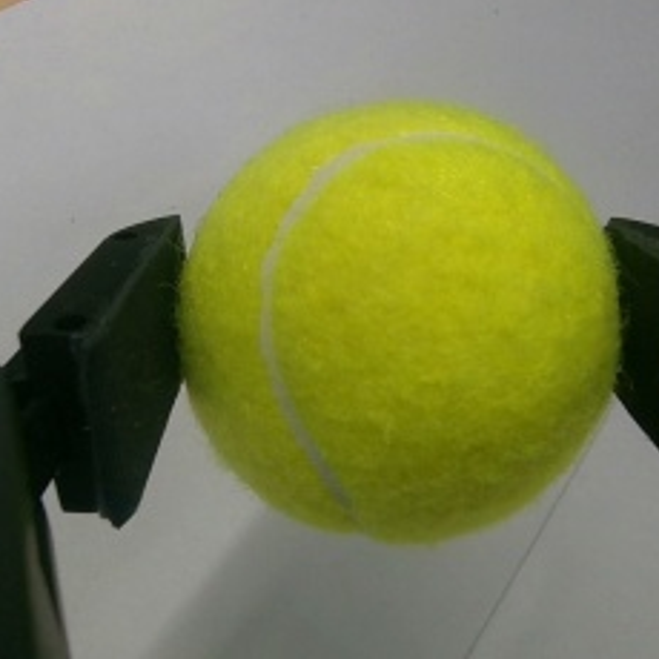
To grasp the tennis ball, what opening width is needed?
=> 6.7 cm.
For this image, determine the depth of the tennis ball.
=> 8.2 cm.
